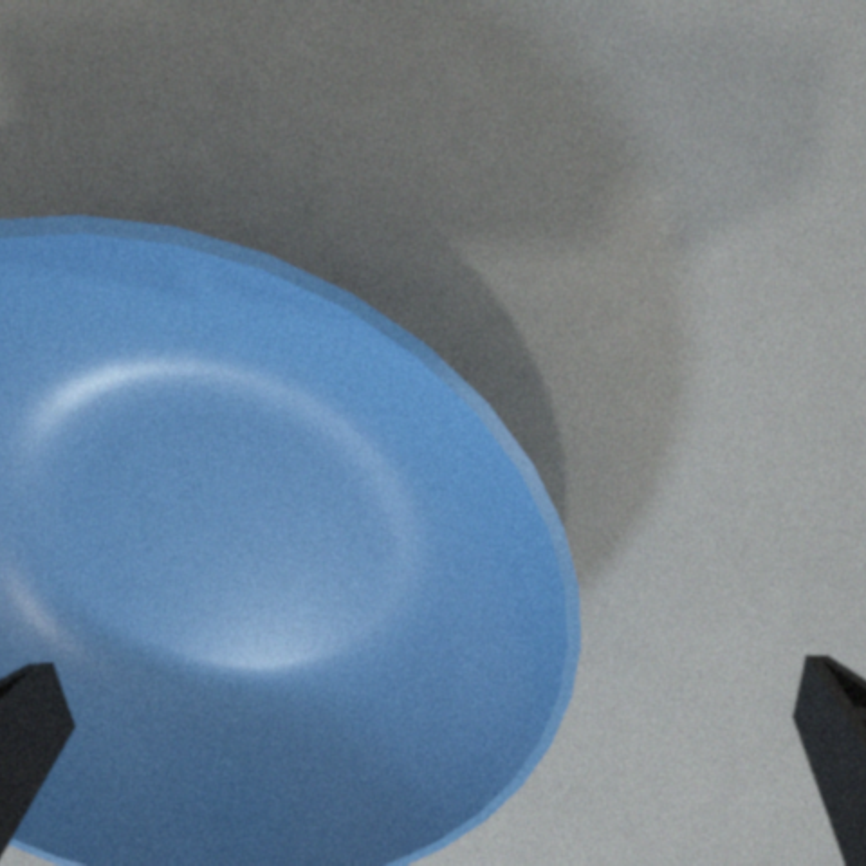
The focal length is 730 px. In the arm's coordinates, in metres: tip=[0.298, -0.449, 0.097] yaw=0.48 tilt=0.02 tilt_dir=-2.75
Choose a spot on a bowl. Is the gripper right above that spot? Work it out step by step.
Bowl: at (248, 556)
Where the gripper would land: (479, 445)
Gap right in the picture ≈ -0.062 m
Gap up in the picture ≈ -0.043 m
Picture right, in the arm's axes = (cos(yaw), sin(yaw)) = (cos(0.48), sin(0.48)) = (0.887, 0.462)
Picture up, in the arm's axes = (-sin(yaw), cos(yaw)) = (-0.462, 0.887)
Move = gap right × picture right + gap up × picture up = -0.062 × (0.887, 0.462) + (-0.043) × (-0.462, 0.887) = (-0.035, -0.067) m
Goal = tip + move = (0.298, -0.449) + (-0.035, -0.067) = (0.263, -0.516) m
Length of the move = √((-0.035)² + (-0.067)²) = 0.076 m
Lined up (within 0.02 m)? 0.076 ≥ 0.02, so no
